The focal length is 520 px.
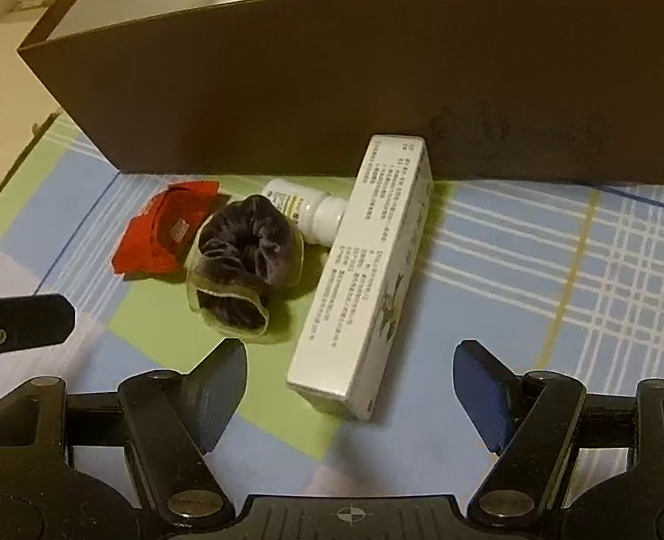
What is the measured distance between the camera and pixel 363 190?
23.4 cm

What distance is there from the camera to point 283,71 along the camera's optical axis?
224 millimetres

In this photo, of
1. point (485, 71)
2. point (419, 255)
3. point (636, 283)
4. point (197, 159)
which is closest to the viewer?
point (485, 71)

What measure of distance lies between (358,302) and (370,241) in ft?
0.091

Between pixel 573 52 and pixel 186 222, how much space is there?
21.8cm

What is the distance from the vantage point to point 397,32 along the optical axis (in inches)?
7.45

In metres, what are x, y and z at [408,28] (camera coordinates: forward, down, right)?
(0.186, -0.092, 0.029)

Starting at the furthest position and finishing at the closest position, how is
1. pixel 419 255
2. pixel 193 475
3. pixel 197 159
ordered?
1. pixel 197 159
2. pixel 419 255
3. pixel 193 475

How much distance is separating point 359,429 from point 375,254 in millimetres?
77

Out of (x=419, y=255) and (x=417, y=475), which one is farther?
(x=419, y=255)

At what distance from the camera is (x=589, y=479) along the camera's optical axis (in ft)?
0.549

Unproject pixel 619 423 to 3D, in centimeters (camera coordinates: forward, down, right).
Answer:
(8.0, 2.8, 4.9)

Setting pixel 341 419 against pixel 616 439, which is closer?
pixel 616 439

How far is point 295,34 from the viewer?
201mm

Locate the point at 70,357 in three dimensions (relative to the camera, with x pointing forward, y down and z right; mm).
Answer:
(282, 53, -153)

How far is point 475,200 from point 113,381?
21.4cm

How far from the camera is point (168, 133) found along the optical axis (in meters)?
0.287

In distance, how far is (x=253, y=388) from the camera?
0.809ft

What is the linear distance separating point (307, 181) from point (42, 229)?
0.658 ft

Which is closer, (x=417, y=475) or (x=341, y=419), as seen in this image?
(x=417, y=475)

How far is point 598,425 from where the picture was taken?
0.082m

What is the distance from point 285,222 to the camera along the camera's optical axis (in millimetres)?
246

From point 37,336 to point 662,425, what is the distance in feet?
0.593
